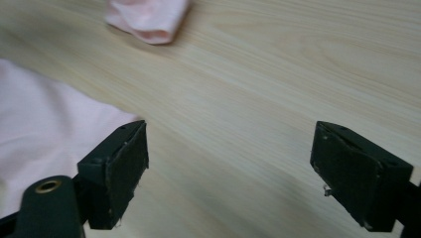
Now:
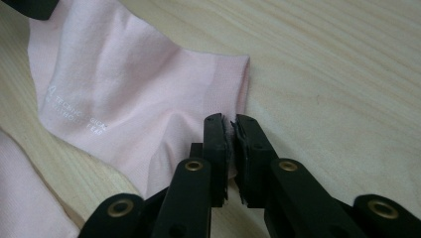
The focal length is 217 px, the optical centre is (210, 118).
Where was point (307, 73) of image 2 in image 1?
[261, 17]
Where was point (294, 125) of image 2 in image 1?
[258, 41]
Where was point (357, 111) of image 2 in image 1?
[294, 28]
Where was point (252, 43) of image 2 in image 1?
[225, 9]
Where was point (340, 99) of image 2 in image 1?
[283, 25]
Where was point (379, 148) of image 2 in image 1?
[310, 42]
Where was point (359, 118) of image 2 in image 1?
[296, 31]
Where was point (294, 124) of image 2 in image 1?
[258, 40]
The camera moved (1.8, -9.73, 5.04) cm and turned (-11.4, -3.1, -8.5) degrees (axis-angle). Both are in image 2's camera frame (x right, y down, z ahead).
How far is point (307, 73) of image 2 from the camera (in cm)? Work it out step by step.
Match in image 1: (261, 17)
Lens distortion: small
Corrected for the turn = (261, 17) rotated by (11.4, 3.1, 8.5) degrees = (301, -33)
Parallax in y = -33 − 73 = -106 px
Pixels from centre = -33 − 118 = -151 px
Depth = (focal length × move down − pixels from centre × move ahead) / parallax = (217 × (-9.73) − (-151) × 5.04) / (-106) = (-2111.41 − (-761.04)) / (-106) = -1350.37 / (-106) = 12.7 cm
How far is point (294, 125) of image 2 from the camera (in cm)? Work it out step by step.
Match in image 1: (258, 41)
Lens distortion: small
Corrected for the turn = (258, 41) rotated by (11.4, 3.1, 8.5) degrees = (291, -3)
Parallax in y = -3 − 125 = -128 px
Pixels from centre = -3 − 118 = -121 px
Depth = (focal length × move down − pixels from centre × move ahead) / parallax = (217 × (-9.73) − (-121) × 5.04) / (-128) = (-2111.41 − (-609.84)) / (-128) = -1501.57 / (-128) = 11.7 cm
